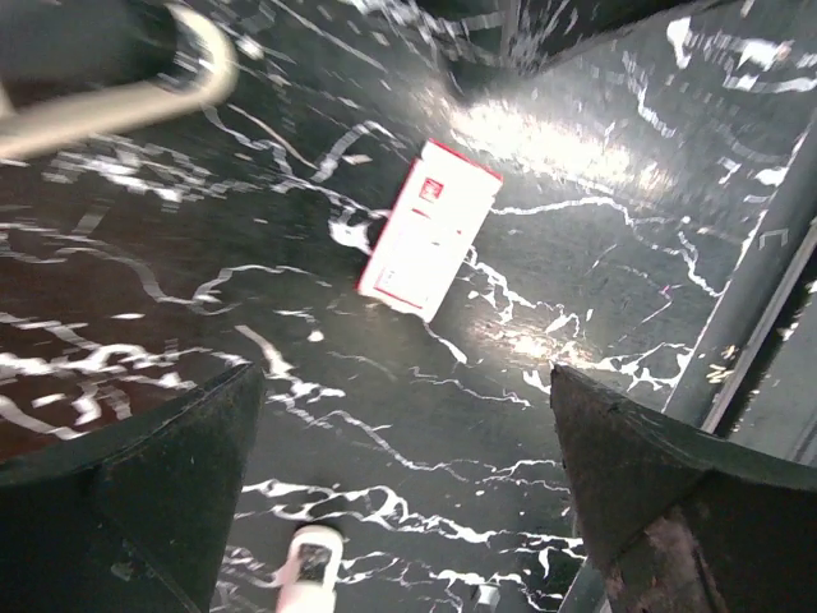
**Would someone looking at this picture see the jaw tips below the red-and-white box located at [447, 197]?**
Yes.

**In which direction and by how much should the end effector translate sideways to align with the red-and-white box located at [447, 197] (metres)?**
0.018 metres right, more or less.

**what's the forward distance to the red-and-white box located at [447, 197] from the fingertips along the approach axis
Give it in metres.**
Still 0.107 metres.

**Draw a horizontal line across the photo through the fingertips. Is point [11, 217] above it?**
Yes.

